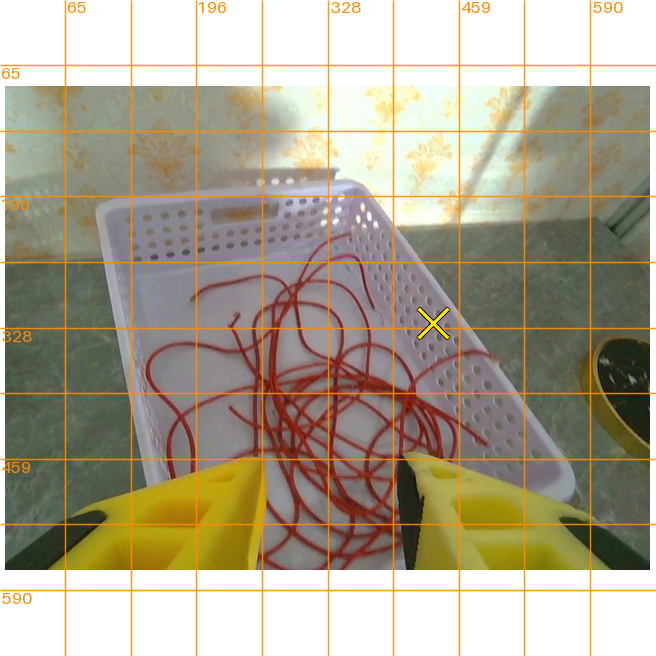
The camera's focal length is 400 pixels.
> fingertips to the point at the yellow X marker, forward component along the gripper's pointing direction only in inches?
9.9
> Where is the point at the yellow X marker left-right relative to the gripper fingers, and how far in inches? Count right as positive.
3.7
